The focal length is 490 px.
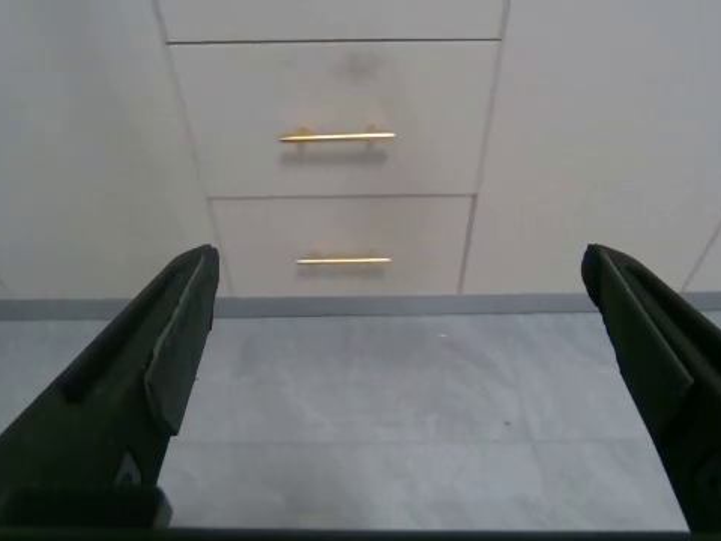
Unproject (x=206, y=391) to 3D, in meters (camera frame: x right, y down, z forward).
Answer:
(-0.283, 0.223, 0.901)

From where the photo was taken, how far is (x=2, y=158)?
717mm

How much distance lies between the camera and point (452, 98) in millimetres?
651

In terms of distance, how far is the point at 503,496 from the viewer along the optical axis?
29.28 inches

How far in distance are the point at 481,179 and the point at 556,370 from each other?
1.362 ft

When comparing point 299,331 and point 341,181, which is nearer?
point 341,181

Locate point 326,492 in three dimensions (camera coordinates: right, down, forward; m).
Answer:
(-0.052, 0.347, 0.759)

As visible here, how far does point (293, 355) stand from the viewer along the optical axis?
95.5cm

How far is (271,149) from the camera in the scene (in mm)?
705

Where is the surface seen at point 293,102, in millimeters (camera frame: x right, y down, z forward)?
(-89, -225, 655)

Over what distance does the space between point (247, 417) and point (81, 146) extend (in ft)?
1.662

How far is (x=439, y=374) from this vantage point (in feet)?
2.987

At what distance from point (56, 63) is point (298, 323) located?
1.973 ft

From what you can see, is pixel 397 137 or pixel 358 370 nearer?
pixel 397 137

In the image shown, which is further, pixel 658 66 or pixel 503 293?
pixel 503 293

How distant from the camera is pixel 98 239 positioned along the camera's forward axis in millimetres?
826

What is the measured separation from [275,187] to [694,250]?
0.731 m

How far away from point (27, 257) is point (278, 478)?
579 millimetres

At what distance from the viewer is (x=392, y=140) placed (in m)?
0.692

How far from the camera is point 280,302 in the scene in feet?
3.304

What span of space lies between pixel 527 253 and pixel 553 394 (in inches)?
10.37
